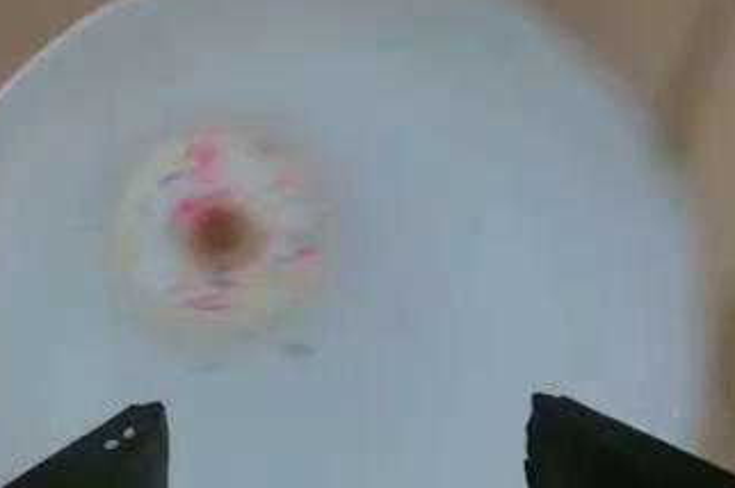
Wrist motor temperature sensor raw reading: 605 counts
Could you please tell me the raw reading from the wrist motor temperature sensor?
The wrist motor temperature sensor's raw reading is 605 counts.
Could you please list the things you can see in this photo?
I can see a donut with white icing and colorful sprinkles, a pale round plate, and the two dark fingers of the gripper.
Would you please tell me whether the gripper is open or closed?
The gripper is open, with its two fingers apart.
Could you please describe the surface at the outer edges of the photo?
The surface at the outer edges is a blurry tan or brown color.
How far should the hand move laterally to line up with the white donut at column 215, row 231? Tell me briefly.
About 2.5 centimeters to the left.
Could you work out how far sideways the hand has to go to line up with the white plate at column 496, row 213? Answer in a sentence.
It's 4.8 centimeters to the right.
